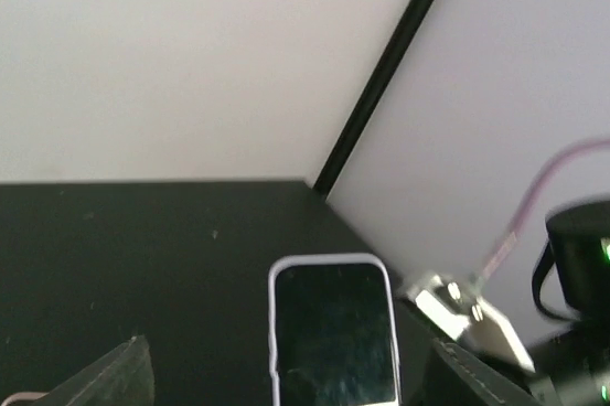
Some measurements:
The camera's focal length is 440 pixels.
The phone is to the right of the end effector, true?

yes

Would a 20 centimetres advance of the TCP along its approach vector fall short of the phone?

no

